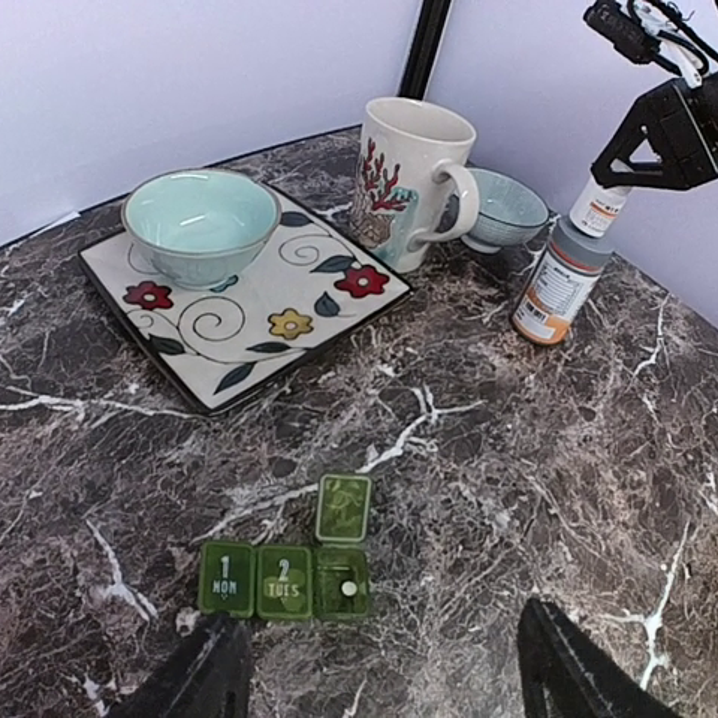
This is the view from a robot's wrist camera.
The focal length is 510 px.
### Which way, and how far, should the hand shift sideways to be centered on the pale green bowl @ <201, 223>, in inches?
left: 5.6 inches

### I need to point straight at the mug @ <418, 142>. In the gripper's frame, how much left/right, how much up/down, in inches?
right: 1.1 inches, then up: 3.5 inches

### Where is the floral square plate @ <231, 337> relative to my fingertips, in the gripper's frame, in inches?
left: 4.2 inches, then down: 1.7 inches, then forward: 10.7 inches

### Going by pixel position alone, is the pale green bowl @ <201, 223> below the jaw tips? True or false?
false

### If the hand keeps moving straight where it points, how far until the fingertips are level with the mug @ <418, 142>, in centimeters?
32.8 centimeters

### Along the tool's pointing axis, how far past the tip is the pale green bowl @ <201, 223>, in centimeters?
33.5 centimeters

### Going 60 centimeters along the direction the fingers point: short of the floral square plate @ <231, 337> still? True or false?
false

